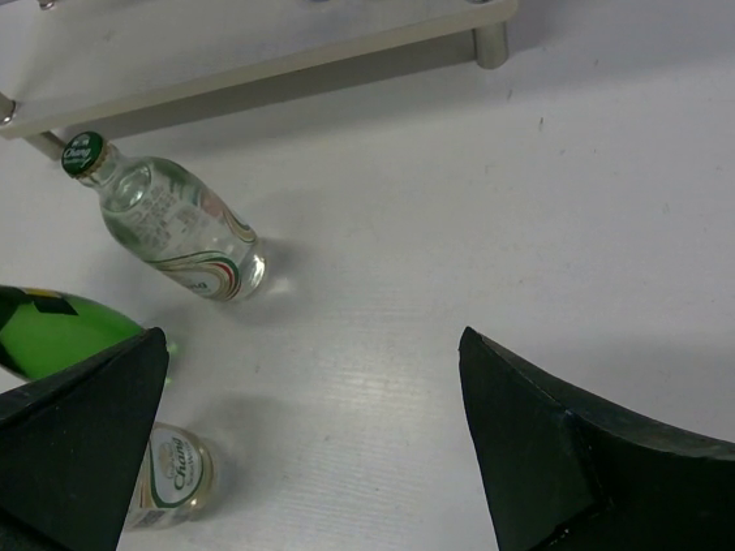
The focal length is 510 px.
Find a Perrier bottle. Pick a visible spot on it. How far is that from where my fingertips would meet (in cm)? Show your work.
Where the fingertips would meet: at (310, 345), depth ≈ 14.9 cm
Perrier bottle: at (35, 332), depth ≈ 30.0 cm
Forward = object depth - fingertip depth = 30.0 - 14.9 = 15.1 cm
Right of the fingertips ≈ -16.8 cm
Down from the fingertips ≈ 1.2 cm
Total distance = √(forward² + right² + down²) = √(15.1² + (-16.8)² + 1.2²) = 22.6 cm
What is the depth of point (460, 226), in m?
0.359
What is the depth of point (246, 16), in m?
0.429
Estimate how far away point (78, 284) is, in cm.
47.4
